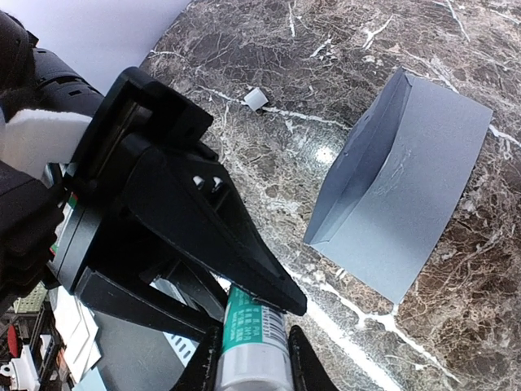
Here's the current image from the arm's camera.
Which side of the envelope do I put my fingers on to slide it farther from the gripper, right or left, in the camera view? -> left
If this photo were rotated a quarter turn anticlockwise, which part would the envelope end up in, top or bottom? -> top
